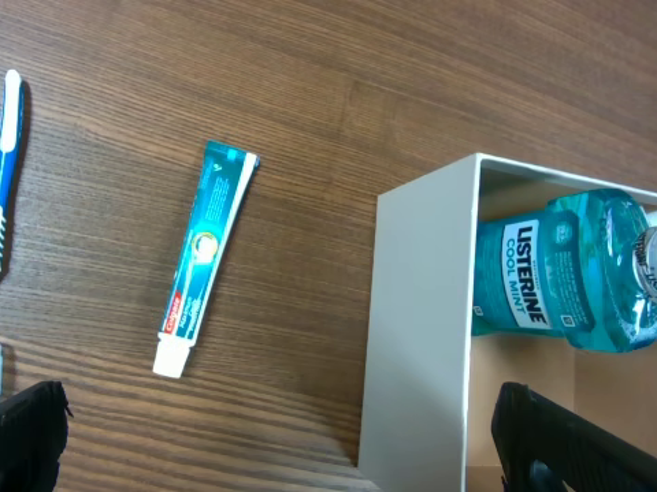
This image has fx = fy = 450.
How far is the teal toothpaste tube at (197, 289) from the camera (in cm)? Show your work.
True span ≈ 14.1 cm
Edges: (176, 375), (234, 148)
Span in the image = √((234 − 176)² + (375 − 148)²) = 234 px
Depth = focal length × true span ÷ span in the image = 450 × 14.1 ÷ 234 = 27.1 cm
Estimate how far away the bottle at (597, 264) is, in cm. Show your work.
True span ≈ 7.3 cm
Edges: (595, 350), (599, 190)
Span in the image = √((599 − 595)² + (350 − 190)²) = 160 px
Depth = focal length × true span ÷ span in the image = 450 × 7.3 ÷ 160 = 20.5 cm
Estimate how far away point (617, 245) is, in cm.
18.8
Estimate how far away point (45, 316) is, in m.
0.246
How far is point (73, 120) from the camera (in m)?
0.261
